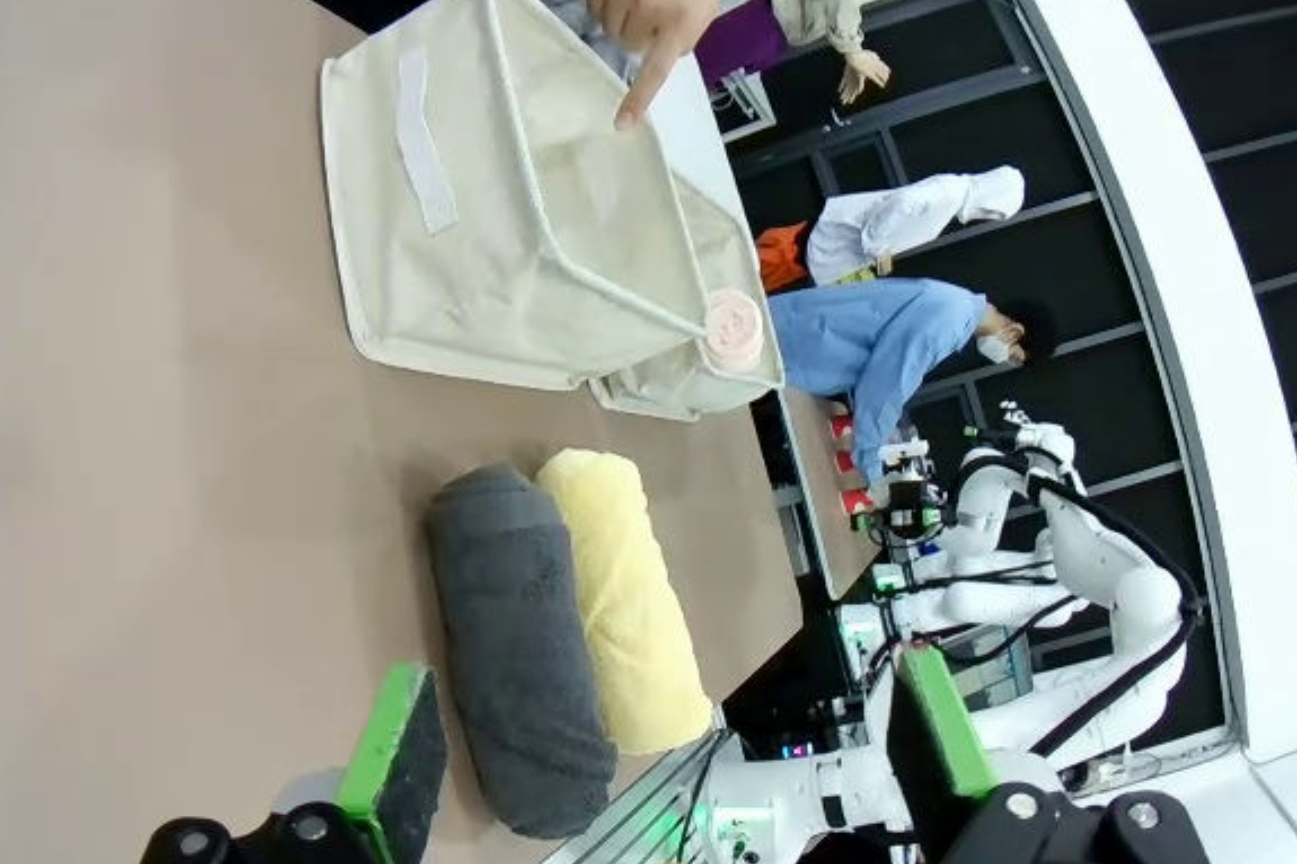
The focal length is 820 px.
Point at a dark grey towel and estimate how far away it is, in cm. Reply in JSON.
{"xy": [517, 673], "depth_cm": 42.4}
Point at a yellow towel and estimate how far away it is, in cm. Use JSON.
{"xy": [639, 641], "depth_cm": 55.5}
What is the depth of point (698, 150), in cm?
151.0
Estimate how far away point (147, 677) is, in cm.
26.9
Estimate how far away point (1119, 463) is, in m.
3.773
